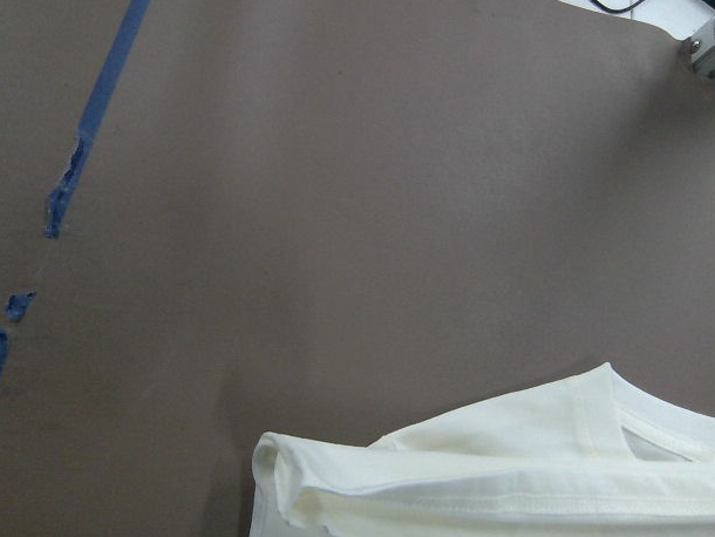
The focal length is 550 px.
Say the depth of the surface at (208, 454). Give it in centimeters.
24.4 cm
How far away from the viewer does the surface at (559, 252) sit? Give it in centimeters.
32.2 cm
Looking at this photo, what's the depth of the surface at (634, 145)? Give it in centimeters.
36.2 cm
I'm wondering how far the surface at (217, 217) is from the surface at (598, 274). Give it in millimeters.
221 mm
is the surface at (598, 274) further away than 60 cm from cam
no
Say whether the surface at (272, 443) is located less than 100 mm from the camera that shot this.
no
